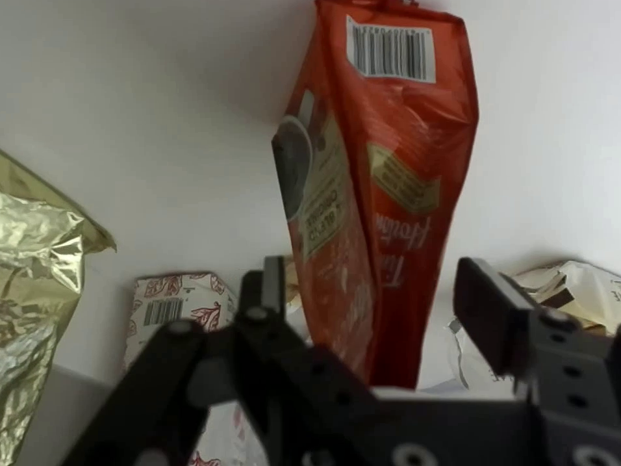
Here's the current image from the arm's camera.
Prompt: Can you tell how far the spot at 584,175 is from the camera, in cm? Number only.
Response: 31.0

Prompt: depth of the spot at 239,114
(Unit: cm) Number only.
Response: 26.9

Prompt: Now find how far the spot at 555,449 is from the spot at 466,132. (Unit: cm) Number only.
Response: 11.4

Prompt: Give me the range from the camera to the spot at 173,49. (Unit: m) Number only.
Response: 0.237

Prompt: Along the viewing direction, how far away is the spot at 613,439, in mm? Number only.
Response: 79

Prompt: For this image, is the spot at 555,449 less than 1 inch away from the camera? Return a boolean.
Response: False

